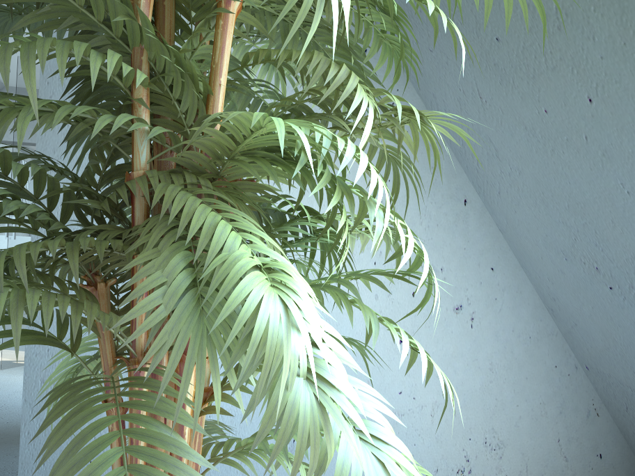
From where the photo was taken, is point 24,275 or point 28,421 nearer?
point 24,275

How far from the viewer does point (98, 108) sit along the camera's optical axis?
2.51 ft

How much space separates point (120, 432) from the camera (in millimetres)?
655

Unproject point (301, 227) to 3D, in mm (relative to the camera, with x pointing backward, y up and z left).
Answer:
(-1068, 17, 27)

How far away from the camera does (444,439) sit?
2119mm

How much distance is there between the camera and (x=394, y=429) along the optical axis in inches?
81.7

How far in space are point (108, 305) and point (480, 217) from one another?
155 centimetres

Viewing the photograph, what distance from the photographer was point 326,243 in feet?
3.39

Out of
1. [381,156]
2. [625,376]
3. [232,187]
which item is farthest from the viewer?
[625,376]

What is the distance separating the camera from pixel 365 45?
1.06m

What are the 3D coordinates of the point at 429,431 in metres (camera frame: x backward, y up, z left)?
(-2.11, -0.66, -0.38)

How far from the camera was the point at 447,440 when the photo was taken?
2.12 meters

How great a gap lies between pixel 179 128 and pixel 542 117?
112 centimetres

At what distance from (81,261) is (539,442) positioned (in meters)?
1.90

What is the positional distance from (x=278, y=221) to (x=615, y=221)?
3.34ft

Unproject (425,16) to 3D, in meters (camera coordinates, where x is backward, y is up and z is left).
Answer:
(-1.81, 0.65, -0.32)

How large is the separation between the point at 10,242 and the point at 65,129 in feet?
1.21

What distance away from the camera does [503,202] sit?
2.06 m

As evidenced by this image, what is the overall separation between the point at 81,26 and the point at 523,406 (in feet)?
6.39

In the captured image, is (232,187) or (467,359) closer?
(232,187)

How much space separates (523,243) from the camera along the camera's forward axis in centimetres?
210

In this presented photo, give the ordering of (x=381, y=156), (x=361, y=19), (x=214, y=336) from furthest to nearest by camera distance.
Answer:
(x=381, y=156) > (x=361, y=19) > (x=214, y=336)

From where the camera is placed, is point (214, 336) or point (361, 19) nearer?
point (214, 336)
